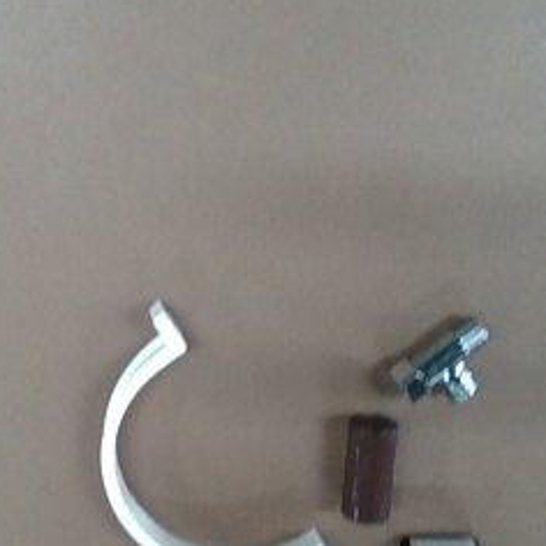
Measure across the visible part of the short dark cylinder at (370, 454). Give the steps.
Actual size ~ 6.5 cm
Opposite edges: (364, 522), (374, 414)
Apparent size = sqrt((374 - 364)**2 + (522 - 414)**2) = 108 px
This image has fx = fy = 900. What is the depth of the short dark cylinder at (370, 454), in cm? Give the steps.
Distance = focal length * actual size / apparent size = 900 * 6.5 / 108 = 54.2 cm
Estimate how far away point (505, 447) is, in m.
0.556
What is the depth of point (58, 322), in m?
0.512
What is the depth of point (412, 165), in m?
0.500
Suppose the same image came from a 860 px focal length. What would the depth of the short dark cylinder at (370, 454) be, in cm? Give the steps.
Distance = focal length * actual size / apparent size = 860 * 6.5 / 108 = 51.8 cm
